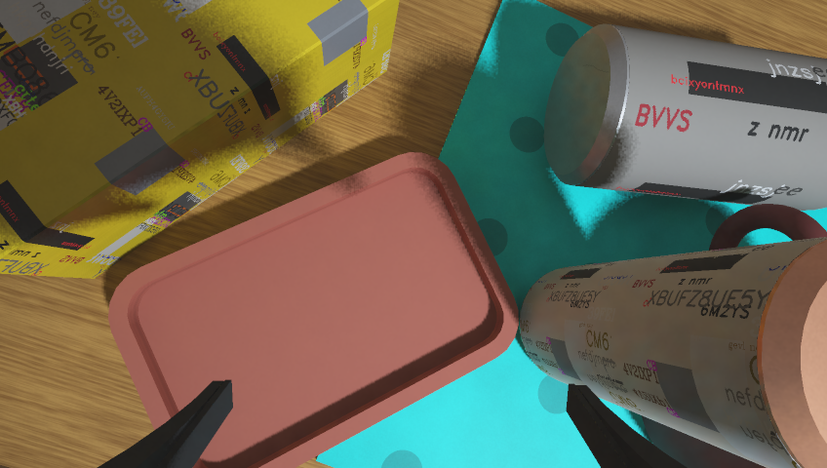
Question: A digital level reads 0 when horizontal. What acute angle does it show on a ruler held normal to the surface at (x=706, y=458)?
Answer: ~3°.

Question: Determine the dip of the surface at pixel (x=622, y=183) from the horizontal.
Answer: ~84°.

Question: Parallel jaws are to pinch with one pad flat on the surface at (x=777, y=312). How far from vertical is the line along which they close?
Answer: ~45°.

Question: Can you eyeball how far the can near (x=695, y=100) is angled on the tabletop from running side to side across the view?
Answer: ~4°.

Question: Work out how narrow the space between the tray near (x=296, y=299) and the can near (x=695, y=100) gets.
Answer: ~4.2cm.

